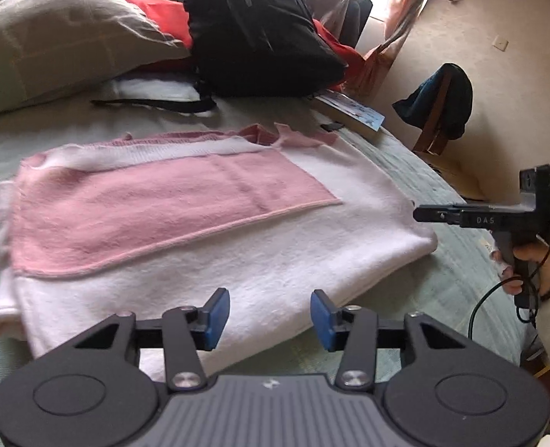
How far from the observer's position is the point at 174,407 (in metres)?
0.049

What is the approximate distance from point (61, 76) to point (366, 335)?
1.630ft

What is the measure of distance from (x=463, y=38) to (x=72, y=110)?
2.037 m

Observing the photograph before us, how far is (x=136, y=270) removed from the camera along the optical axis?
17.1cm

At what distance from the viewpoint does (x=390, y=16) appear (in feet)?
5.084

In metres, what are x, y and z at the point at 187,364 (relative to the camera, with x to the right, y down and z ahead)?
(-0.023, 0.037, 0.066)

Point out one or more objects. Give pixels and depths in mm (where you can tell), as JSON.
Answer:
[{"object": "grey pillow", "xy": [50, 41]}, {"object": "black backpack", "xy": [258, 32], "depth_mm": 428}, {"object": "pale green bedspread", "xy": [81, 133], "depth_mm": 290}]

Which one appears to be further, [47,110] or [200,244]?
[47,110]

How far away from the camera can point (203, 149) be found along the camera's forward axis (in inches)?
12.60

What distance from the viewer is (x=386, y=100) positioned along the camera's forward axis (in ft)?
6.035

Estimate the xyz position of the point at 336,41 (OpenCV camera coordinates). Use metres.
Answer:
(0.217, -0.637, 0.845)

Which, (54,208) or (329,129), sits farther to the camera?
(329,129)

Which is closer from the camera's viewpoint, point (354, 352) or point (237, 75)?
point (354, 352)

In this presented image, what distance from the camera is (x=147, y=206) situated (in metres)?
0.213

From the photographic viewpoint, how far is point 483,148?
134.3 centimetres

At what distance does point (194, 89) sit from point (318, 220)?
397mm

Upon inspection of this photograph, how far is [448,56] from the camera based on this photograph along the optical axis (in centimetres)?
137.2

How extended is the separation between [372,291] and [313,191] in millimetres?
127
